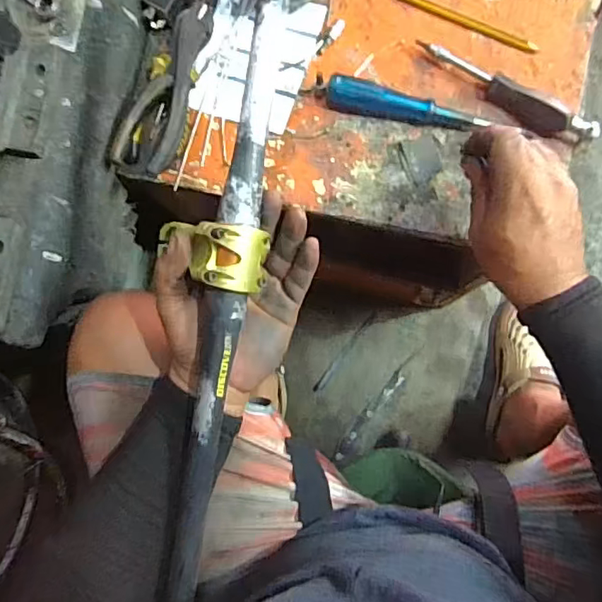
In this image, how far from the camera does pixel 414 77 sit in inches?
21.27

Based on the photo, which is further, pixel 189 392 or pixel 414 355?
pixel 414 355

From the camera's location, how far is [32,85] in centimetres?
47.8

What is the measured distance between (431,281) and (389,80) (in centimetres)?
34.9

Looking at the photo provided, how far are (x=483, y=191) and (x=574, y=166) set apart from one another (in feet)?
2.282

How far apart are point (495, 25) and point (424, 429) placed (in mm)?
654

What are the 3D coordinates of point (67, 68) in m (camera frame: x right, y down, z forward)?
(-0.206, -0.205, 0.489)

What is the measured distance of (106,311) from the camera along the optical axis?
0.484 meters

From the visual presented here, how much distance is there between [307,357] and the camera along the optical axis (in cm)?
99.0

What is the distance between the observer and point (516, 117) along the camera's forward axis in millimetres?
520

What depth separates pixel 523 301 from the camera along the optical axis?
414 millimetres

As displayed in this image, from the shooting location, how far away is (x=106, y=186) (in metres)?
0.545

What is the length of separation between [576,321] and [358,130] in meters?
0.277

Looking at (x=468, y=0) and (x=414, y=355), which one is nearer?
(x=468, y=0)

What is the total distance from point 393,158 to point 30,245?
344 mm

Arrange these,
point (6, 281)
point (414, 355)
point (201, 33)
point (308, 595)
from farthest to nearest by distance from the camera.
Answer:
1. point (414, 355)
2. point (201, 33)
3. point (6, 281)
4. point (308, 595)

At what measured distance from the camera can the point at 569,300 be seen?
40.0 centimetres

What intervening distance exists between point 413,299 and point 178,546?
0.547 metres

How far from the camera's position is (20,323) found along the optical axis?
1.560ft

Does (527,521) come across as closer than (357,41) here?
Yes

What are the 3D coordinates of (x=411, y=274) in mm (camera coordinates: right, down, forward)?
(170, -40, 822)

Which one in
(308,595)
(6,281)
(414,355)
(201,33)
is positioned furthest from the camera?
(414,355)

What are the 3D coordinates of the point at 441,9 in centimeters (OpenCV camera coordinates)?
(14.2, -29.2, 54.7)
